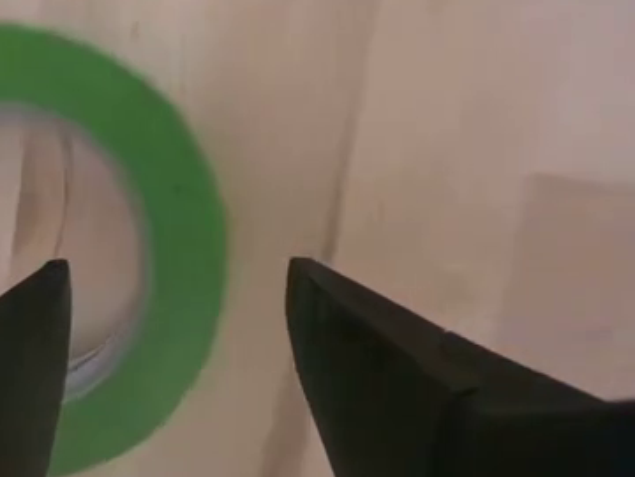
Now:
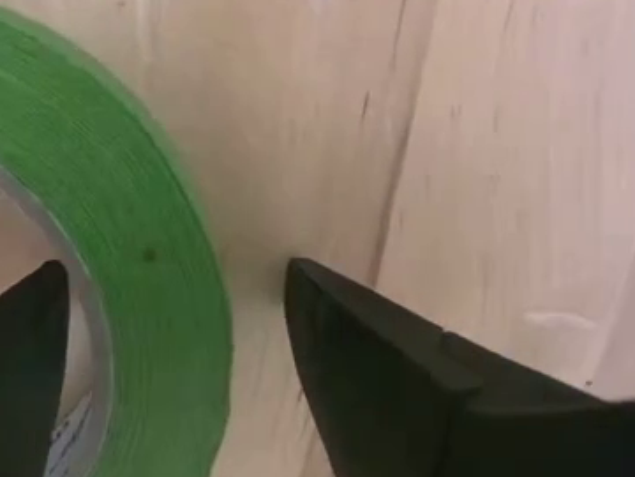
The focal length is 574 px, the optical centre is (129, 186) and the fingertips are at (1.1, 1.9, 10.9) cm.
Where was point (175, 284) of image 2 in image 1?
[193, 207]
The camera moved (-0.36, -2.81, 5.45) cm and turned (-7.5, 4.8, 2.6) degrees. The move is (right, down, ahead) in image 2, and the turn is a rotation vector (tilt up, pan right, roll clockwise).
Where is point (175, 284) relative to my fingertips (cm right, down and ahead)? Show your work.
Match in image 1: (193, 207)
Lens distortion: small
Corrected for the turn = (193, 207) rotated by (7.5, -4.8, -2.6) degrees = (144, 130)
Parallax in y = 130 - 284 = -154 px
Pixels from centre = 130 - 186 = -56 px
Depth = (focal length * move down - pixels from centre * move ahead) / parallax = (574 * (-2.81) - (-56) * 5.45) / (-154) = (-1612.94 - (-305.2)) / (-154) = -1307.74 / (-154) = 8.5 cm
Right of the camera = (x - centre x) * depth / focal length = (175 - 129) * 8.5 / 574 = 0.7 cm
Down from the camera = (y - centre y) * depth / focal length = (284 - 186) * 8.5 / 574 = 1.5 cm
From the fingertips = (right, down, depth) - fingertips = (0.7, 1.5, 8.5) - (1.1, 1.9, 10.9) = (-0.4, -0.4, -2.4) cm
Between the fingers? maybe
